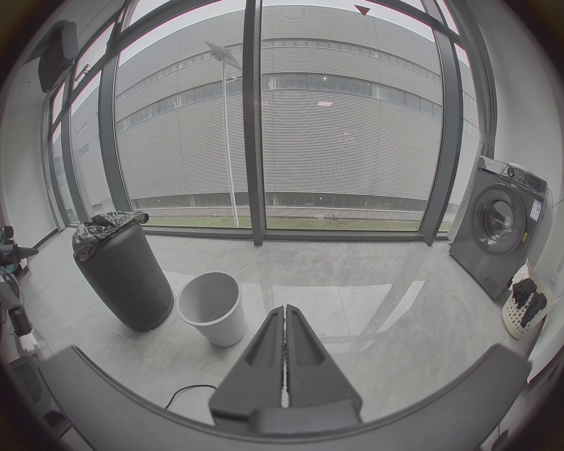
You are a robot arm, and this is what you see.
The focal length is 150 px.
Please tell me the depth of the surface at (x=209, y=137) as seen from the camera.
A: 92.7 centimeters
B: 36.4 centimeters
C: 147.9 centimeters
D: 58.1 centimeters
A
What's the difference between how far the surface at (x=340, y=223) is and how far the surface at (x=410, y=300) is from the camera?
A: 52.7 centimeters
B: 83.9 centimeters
A
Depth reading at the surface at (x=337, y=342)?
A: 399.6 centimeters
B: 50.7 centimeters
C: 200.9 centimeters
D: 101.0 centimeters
B
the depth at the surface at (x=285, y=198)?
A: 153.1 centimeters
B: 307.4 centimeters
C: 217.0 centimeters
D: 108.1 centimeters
D
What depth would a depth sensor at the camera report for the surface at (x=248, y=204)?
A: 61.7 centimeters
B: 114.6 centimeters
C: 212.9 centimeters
B
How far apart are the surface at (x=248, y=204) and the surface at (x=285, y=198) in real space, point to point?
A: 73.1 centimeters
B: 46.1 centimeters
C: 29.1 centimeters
C
